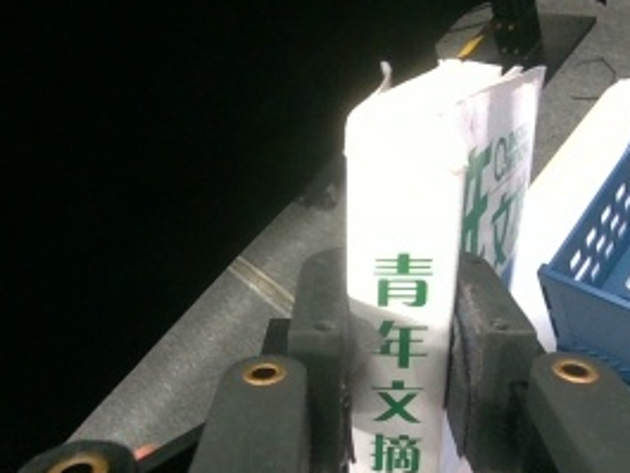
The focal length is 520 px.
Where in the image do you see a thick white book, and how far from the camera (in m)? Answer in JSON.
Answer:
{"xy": [400, 326], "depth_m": 0.086}

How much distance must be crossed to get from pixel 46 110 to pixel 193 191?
0.34 m

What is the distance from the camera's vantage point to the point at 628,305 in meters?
0.22

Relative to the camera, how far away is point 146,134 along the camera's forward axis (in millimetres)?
1038

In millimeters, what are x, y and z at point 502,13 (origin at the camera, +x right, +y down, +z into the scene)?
(517, -614, 1409)

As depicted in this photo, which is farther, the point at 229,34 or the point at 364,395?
the point at 229,34

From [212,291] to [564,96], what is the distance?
108.1 centimetres

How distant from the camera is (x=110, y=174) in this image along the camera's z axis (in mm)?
1022

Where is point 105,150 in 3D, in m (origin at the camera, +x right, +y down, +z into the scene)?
(-0.391, -0.160, 0.997)

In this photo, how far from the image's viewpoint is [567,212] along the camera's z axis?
1.265 feet

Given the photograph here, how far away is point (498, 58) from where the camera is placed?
151.3 cm

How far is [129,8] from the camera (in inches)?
36.55

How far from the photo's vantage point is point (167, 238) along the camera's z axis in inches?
45.80

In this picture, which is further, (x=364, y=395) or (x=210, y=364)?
(x=210, y=364)

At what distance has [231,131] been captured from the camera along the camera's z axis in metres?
1.17

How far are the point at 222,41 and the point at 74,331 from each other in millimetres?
670

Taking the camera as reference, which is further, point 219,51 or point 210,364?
point 210,364

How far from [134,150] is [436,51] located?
0.97m
